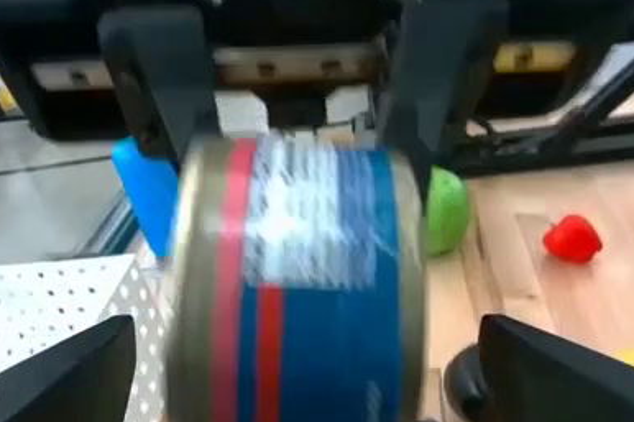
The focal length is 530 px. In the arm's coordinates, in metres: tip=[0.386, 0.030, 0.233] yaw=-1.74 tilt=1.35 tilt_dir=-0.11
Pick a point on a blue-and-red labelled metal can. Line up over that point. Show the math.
Blue-and-red labelled metal can: at (294, 353)
Going straight down, the gripper lands at: (309, 333)
Error right in the picture ~ -0.001 m
Error up in the picture ~ -0.017 m
Picture right, in the arm's axes = (cos(yaw), sin(yaw)) = (cos(-1.74), sin(-1.74)) = (-0.168, -0.986)
Picture up, in the arm's axes = (-sin(yaw), cos(yaw)) = (0.986, -0.168)
Move = error right * picture right + error up * picture up = -0.001 * (-0.168, -0.986) + (-0.017) * (0.986, -0.168) = (-0.017, 0.004) m
Goal = tip + move = (0.386, 0.030) + (-0.017, 0.004) = (0.369, 0.034) m
Length of the move = sqrt((-0.017)**2 + 0.004**2) = 0.017 m
Lined up to begin with (within 0.02 m)? 0.017 < 0.02, so yes
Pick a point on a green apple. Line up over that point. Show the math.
Green apple: at (447, 192)
Going straight down, the gripper lands at: (309, 333)
Error right in the picture ~ 0.117 m
Error up in the picture ~ 0.348 m
Picture right, in the arm's axes = (cos(yaw), sin(yaw)) = (cos(-1.74), sin(-1.74)) = (-0.168, -0.986)
Picture up, in the arm's axes = (-sin(yaw), cos(yaw)) = (0.986, -0.168)
Move = error right * picture right + error up * picture up = 0.117 * (-0.168, -0.986) + 0.348 * (0.986, -0.168) = (0.323, -0.174) m
Goal = tip + move = (0.386, 0.030) + (0.323, -0.174) = (0.709, -0.144) m
Length of the move = sqrt(0.323**2 + (-0.174)**2) = 0.367 m
Lined up to begin with (within 0.02 m)? 0.367 >= 0.02, so no
